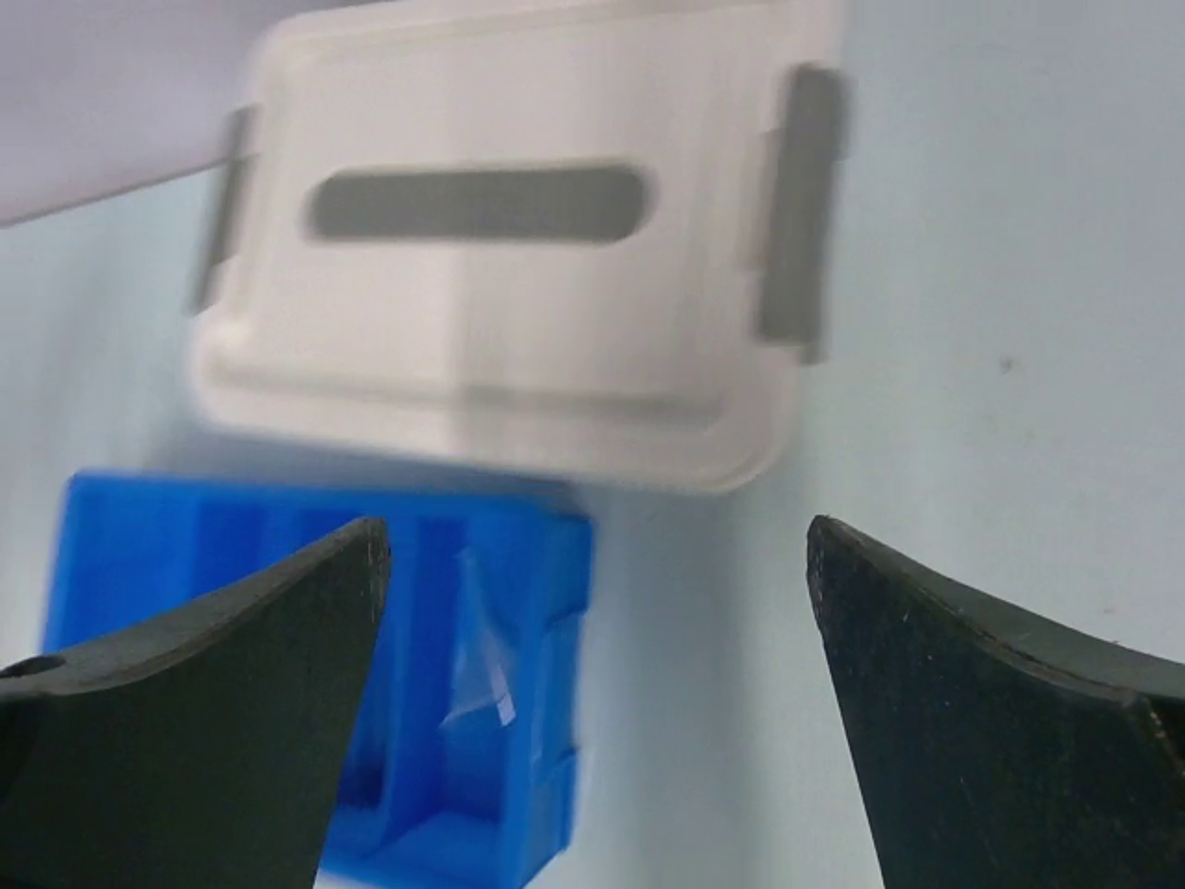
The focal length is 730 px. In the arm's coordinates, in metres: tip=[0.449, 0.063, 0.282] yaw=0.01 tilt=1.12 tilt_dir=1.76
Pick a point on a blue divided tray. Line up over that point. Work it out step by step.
Blue divided tray: pixel (458, 776)
Where the gripper would land: (767, 572)
Offset right in the picture ≈ -0.185 m
Offset up in the picture ≈ -0.117 m
Picture right, in the arm's axes = (cos(yaw), sin(yaw)) = (cos(0.01), sin(0.01)) = (1.000, 0.010)
Picture up, in the arm's axes = (-sin(yaw), cos(yaw)) = (-0.010, 1.000)
Move = offset right · picture right + offset up · picture up = -0.185 · (1.000, 0.010) + (-0.117) · (-0.010, 1.000) = (-0.184, -0.119) m
Target = tip + move = (0.449, 0.063) + (-0.184, -0.119) = (0.265, -0.056) m
Length of the move = √((-0.184)² + (-0.119)²) = 0.219 m
Lined up before moving (within 0.02 m)? 0.219 ≥ 0.02, so no
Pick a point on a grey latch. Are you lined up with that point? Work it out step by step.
Grey latch: pixel (817, 91)
Where the gripper would land: (767, 572)
Offset right in the picture ≈ 0.048 m
Offset up in the picture ≈ 0.163 m
Picture right, in the arm's axes = (cos(yaw), sin(yaw)) = (cos(0.01), sin(0.01)) = (1.000, 0.010)
Picture up, in the arm's axes = (-sin(yaw), cos(yaw)) = (-0.010, 1.000)
Move = offset right · picture right + offset up · picture up = 0.048 · (1.000, 0.010) + 0.163 · (-0.010, 1.000) = (0.046, 0.163) m
Target = tip + move = (0.449, 0.063) + (0.046, 0.163) = (0.495, 0.226) m
Length of the move = √(0.046² + 0.163²) = 0.169 m
Lined up (within 0.02 m)? 0.169 ≥ 0.02, so no
